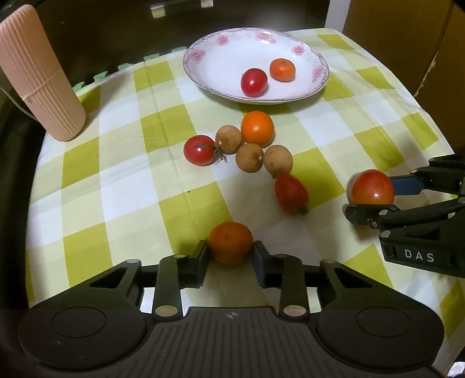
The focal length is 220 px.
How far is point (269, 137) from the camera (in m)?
0.195
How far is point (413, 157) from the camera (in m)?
0.204
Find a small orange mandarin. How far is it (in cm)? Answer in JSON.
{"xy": [282, 69], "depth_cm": 22.4}
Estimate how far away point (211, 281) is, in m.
0.156
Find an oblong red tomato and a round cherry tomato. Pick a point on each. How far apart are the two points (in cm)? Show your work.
Oblong red tomato: pixel (291, 192), depth ≈ 16.6 cm
Round cherry tomato: pixel (200, 150), depth ≈ 18.3 cm
Gap in the image plane ≈ 8.2 cm
Depth gap = 18.3 - 16.6 = 1.7 cm
Straight-line distance = √(gap in the image plane² + depth gap²) = √(8.2² + 1.7²) = 8.4 cm
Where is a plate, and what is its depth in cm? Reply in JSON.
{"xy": [203, 75], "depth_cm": 23.3}
